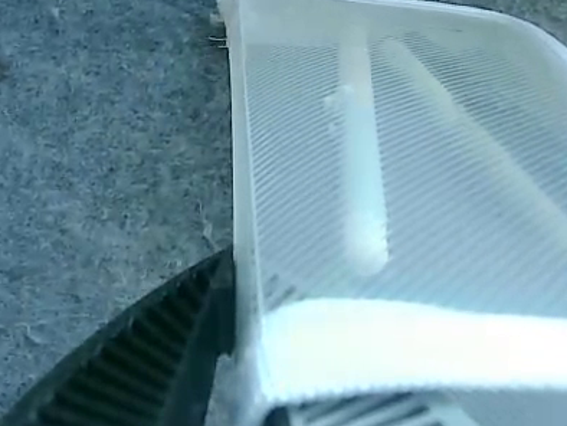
point x=366, y=79 further than 0.2 m from cam
=> Yes
the pouch located at x=443, y=161 further than 0.11 m from cam
=> Yes
point x=187, y=238 further than 0.5 m from cam
=> No
point x=9, y=110 further than 0.2 m from cam
=> Yes
point x=455, y=81 further than 0.15 m from cam
=> Yes
point x=87, y=84 further than 0.2 m from cam
=> Yes
Which one's further back, point x=382, y=324 or point x=485, y=78?
=> Point x=485, y=78
